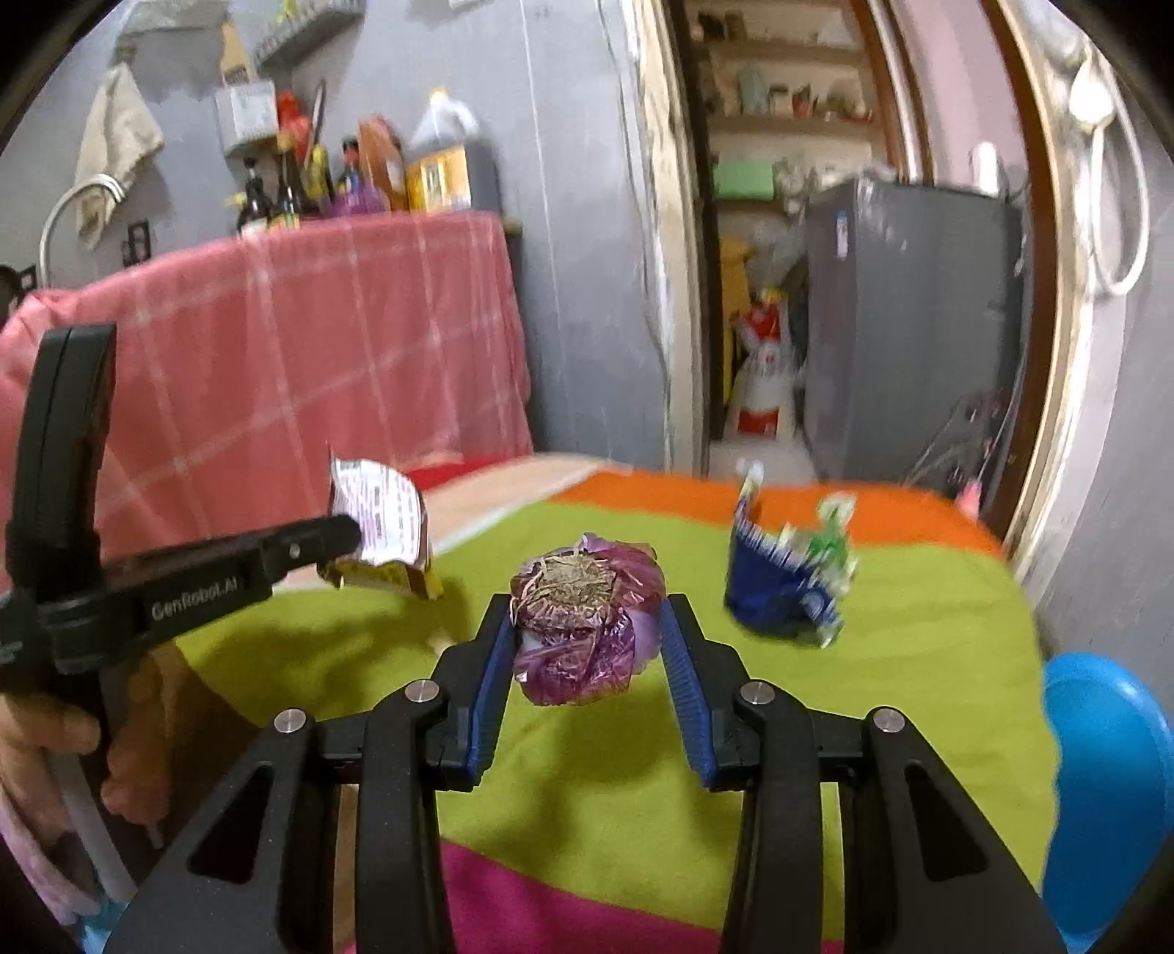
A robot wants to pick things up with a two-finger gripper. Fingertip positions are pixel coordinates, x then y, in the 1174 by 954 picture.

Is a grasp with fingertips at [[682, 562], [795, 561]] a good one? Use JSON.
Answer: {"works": true}

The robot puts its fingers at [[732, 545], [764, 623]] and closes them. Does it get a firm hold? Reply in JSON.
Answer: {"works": false, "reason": "finger_hits_object"}

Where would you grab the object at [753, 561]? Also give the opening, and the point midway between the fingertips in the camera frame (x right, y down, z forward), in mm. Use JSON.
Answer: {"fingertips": [[694, 554], [795, 528]], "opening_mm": 62, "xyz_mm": [90, 28, 234]}

